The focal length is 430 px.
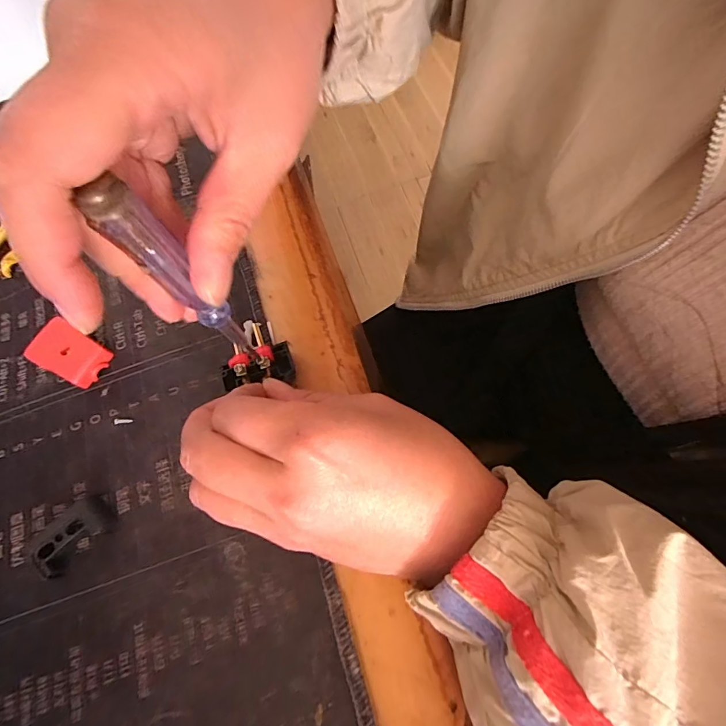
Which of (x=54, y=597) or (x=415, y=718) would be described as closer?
(x=415, y=718)

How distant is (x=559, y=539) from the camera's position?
158 mm

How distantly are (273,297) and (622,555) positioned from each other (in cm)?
21.2

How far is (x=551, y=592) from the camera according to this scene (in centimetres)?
14.5

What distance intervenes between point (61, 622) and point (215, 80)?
0.793ft

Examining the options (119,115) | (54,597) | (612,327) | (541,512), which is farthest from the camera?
(612,327)

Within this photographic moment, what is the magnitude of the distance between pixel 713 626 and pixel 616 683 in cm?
4.4

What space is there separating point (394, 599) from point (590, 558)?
0.092 metres

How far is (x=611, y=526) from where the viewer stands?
0.151 metres

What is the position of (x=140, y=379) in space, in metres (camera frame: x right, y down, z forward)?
(-0.128, 0.010, 0.249)

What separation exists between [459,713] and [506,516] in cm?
9.3

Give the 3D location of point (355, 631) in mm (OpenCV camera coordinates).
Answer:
(-3, 119, 191)

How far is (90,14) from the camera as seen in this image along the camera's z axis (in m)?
0.104

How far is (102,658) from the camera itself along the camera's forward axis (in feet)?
0.646

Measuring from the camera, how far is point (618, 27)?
179mm

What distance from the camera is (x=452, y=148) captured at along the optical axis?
30.1cm

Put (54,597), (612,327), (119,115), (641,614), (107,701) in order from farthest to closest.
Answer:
1. (612,327)
2. (54,597)
3. (107,701)
4. (641,614)
5. (119,115)

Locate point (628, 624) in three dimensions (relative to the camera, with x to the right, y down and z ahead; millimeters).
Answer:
(82, 81, 133)

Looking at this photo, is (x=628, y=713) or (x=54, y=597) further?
(x=54, y=597)

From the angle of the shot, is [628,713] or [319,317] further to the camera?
[319,317]

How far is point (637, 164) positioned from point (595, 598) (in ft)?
0.586

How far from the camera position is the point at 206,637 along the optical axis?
0.639ft

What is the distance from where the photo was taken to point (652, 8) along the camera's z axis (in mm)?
168
